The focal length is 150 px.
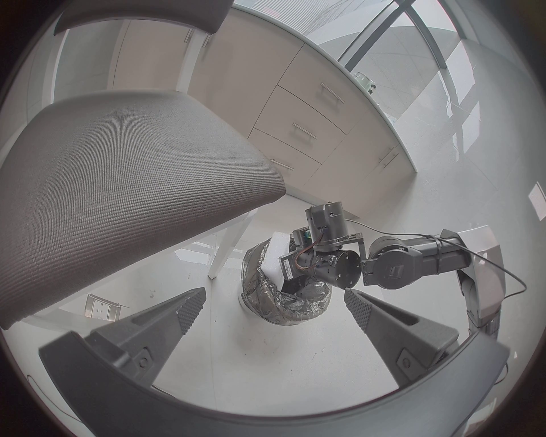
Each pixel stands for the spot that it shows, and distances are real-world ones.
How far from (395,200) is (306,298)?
1.217 meters

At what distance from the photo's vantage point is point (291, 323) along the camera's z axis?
0.298 metres

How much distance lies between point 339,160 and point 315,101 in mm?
380

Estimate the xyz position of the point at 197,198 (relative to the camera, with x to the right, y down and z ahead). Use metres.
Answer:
(-0.053, -0.015, 0.097)

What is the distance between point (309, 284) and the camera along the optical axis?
39.7cm

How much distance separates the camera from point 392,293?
34.25 inches

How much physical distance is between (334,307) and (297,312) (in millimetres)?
509

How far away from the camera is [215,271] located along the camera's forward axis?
0.414 metres

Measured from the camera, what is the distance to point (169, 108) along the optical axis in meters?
0.154

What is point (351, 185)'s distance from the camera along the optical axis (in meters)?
0.979

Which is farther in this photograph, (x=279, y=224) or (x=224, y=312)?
(x=279, y=224)

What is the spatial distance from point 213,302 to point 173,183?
46.5cm

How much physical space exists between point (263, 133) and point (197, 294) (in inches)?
29.28

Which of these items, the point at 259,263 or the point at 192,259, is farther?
the point at 192,259

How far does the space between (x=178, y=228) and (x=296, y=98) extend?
0.721m

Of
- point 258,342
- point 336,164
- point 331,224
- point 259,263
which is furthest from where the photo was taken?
point 336,164

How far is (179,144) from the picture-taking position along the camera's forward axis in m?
0.114

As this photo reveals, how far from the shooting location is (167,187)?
0.277ft

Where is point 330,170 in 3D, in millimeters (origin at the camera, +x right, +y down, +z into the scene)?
(360, -307, 866)

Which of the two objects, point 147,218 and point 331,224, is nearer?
point 147,218

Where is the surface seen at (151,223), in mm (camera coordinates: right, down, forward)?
(-72, 2, 72)

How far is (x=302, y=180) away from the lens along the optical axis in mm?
918

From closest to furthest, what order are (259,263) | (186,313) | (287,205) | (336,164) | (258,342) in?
(186,313), (259,263), (258,342), (336,164), (287,205)
